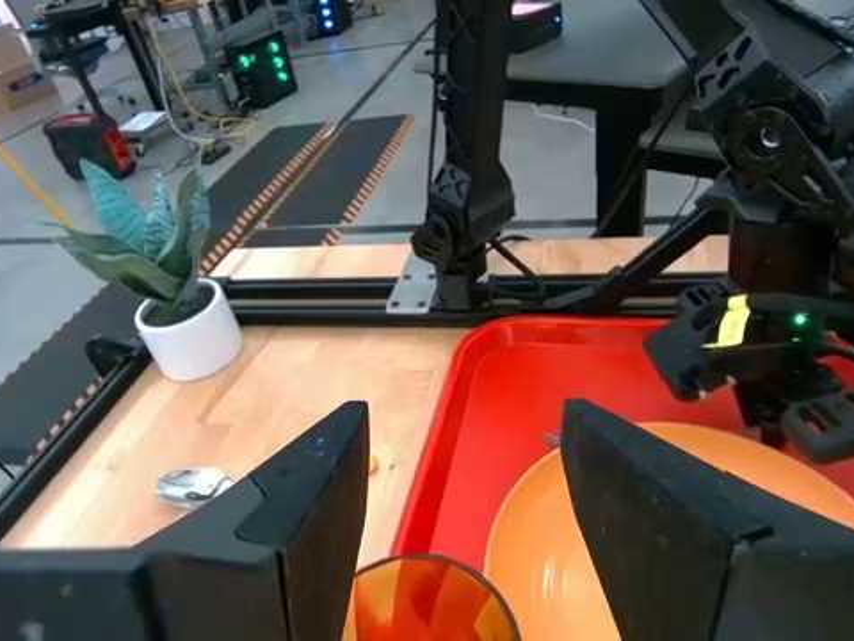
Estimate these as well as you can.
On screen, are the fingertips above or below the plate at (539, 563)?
above
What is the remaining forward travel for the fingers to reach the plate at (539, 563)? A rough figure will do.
218 millimeters
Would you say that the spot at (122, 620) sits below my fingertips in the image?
yes
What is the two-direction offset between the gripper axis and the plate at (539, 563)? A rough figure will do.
72 millimeters to the right, 232 millimeters down
